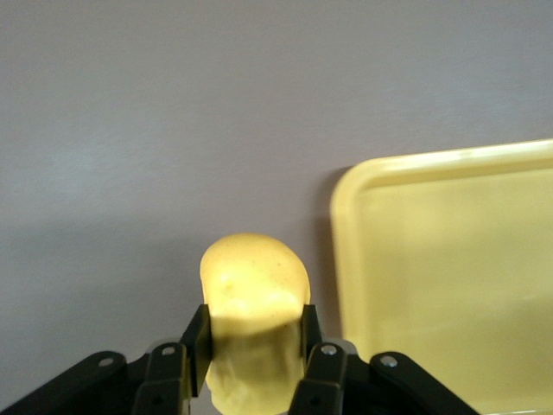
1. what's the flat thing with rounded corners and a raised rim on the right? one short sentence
It looks like a shallow plastic tray.
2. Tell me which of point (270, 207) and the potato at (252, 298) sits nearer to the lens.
the potato at (252, 298)
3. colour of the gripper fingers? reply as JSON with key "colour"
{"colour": "black"}
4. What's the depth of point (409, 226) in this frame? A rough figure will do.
11 inches
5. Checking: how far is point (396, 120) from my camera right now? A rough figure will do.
11 inches
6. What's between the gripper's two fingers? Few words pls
a potato-like lump
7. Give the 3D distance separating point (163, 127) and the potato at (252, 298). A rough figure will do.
8 inches
